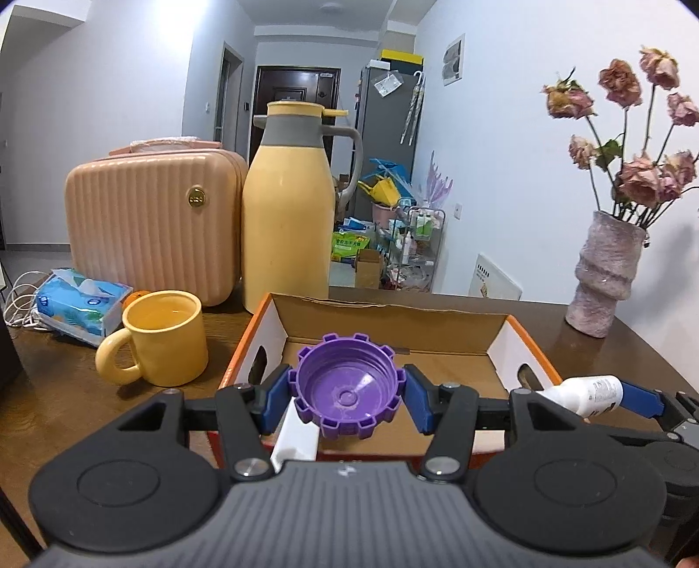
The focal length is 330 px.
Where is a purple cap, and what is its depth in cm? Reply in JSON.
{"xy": [345, 383], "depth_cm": 15.1}
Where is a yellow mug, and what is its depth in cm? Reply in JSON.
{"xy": [149, 320], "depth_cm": 34.4}
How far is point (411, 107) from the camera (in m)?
2.567
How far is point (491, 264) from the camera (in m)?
1.359
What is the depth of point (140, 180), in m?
0.365
